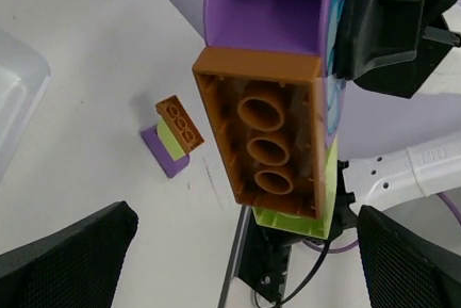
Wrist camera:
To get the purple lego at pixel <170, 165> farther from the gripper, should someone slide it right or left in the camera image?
left
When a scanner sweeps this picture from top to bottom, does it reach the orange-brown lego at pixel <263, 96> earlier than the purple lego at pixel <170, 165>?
yes
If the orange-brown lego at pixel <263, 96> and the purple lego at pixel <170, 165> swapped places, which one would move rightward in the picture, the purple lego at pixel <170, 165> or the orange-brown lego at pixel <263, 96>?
the purple lego
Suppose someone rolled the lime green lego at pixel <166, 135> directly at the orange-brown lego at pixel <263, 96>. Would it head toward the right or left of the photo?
right
